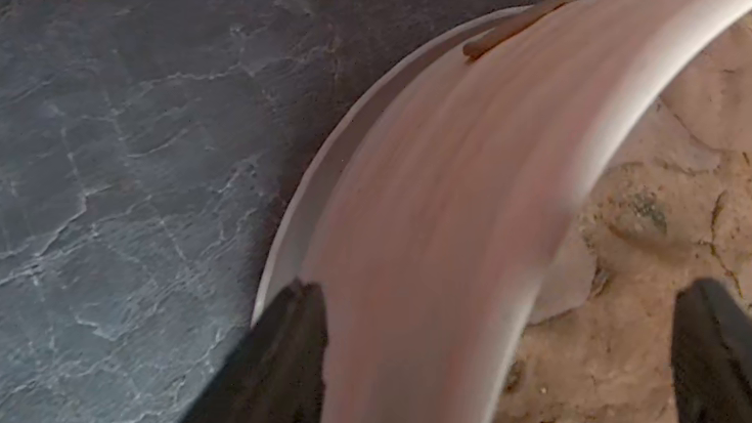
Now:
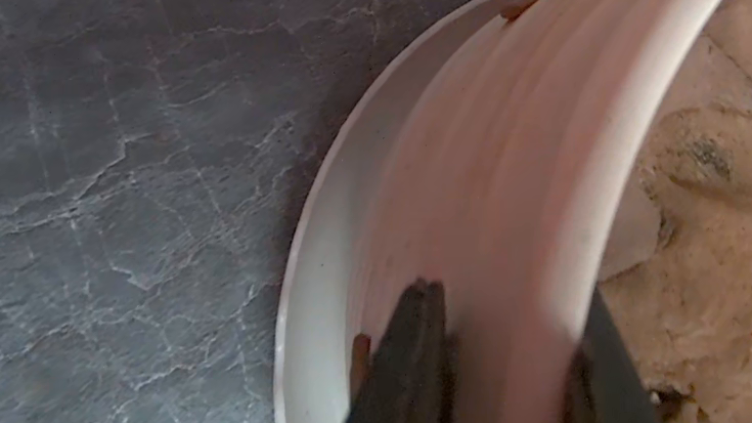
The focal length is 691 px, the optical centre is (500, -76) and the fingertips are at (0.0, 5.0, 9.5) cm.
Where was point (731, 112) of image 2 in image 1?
[673, 168]
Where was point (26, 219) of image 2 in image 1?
out of view
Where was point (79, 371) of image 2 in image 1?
out of view
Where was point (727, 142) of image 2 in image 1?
[667, 197]
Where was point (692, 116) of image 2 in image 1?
[636, 169]
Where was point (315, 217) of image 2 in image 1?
[281, 258]
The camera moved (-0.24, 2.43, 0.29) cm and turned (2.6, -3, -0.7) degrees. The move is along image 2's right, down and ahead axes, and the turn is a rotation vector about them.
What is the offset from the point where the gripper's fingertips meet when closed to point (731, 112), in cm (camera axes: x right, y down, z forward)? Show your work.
Same point in image 1: (673, 168)
Lens distortion: small
Without the rotation = (673, 168) rotated by (-2.6, 3, 0.7) degrees = (712, 210)
Shift in y = 210 - 112 = 98 px
Pixels from centre = 210 - (-76) = 286 px
Depth = (focal length * move down - pixels from centre * move ahead) / shift = (691 * 2.43 - 286 * 0.29) / 98 = (1679.13 - 82.94) / 98 = 1596.19 / 98 = 16.3 cm
Right of the camera ≈ 5.5 cm
Down from the camera ≈ 4.1 cm
From the fingertips = (right, down, depth) - fingertips = (5.5, 4.1, 16.3) - (0.0, 5.0, 9.5) = (5.5, -0.9, 6.8) cm
Would closing now pinch that exact spot? no
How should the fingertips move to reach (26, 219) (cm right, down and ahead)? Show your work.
Same point in image 1: out of view, so can't triangulate
Depth ≈ 20.4 cm
Right of the camera ≈ -14.0 cm
Down from the camera ≈ 8.2 cm
From the fingertips = (right, down, depth) - fingertips = (-14.0, 8.2, 20.4) - (0.0, 5.0, 9.5) = (-14.0, 3.2, 10.9) cm
Would closing now pinch that exact spot? no
